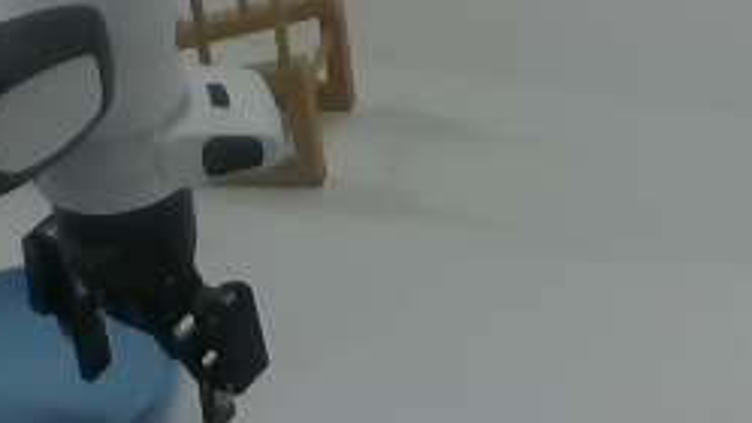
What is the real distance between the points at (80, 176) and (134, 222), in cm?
4.3
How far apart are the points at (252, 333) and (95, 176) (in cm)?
13.7
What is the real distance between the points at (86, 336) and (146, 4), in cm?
26.4
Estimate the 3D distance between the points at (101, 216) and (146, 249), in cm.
2.9
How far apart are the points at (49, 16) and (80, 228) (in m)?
0.154
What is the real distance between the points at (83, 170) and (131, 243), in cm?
5.6
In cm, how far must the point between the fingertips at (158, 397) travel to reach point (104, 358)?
4.4
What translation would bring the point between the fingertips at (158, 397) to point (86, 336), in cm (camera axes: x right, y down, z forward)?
-4.2, -3.5, 0.0
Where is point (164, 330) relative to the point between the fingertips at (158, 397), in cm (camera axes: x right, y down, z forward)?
0.8, -4.5, -7.0
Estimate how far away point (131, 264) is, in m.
0.947
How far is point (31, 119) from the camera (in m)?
0.817
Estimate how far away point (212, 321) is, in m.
0.957
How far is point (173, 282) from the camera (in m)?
0.966
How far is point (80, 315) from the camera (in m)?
1.021
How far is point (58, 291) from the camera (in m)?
1.054
